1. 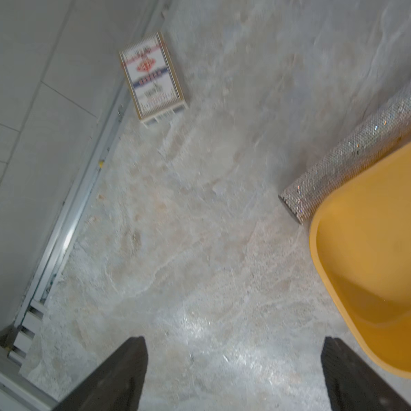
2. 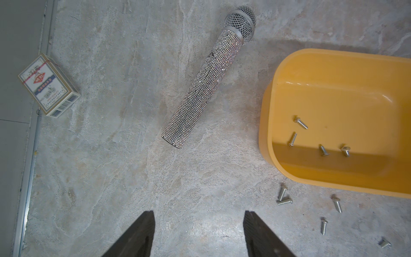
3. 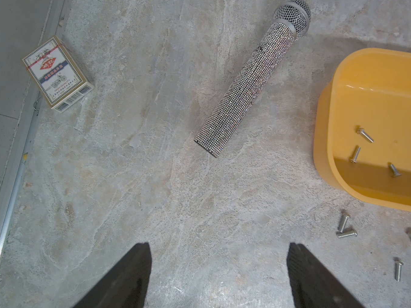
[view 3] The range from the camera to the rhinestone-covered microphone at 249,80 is 25.2 cm.
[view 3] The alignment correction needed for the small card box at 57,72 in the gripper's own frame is 22.4 cm to the left and 3.3 cm up.
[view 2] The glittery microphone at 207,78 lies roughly 17.6 cm from the fingertips.
